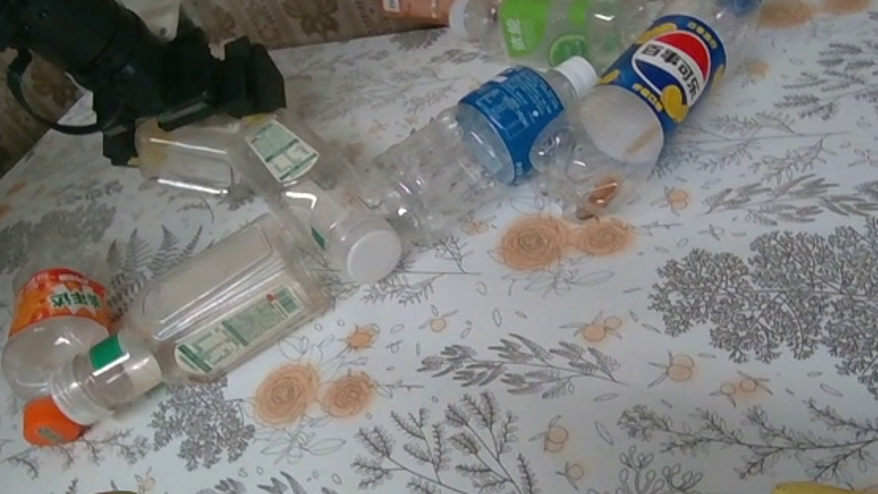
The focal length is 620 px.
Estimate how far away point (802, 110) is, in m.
0.381
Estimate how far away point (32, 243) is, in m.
0.562
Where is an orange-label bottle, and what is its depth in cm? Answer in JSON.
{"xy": [52, 293], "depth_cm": 40.6}
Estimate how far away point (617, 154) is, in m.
0.334
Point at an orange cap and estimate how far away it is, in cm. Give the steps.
Location: (45, 425)
Edges: (24, 407), (67, 442)
Size in the image = sqrt((67 - 24)**2 + (442 - 407)**2) = 55 px
Physical size ~ 3.2 cm
Distance from the camera = focal length * physical size / size in the image = 620 * 3.2 / 55 = 36.1 cm
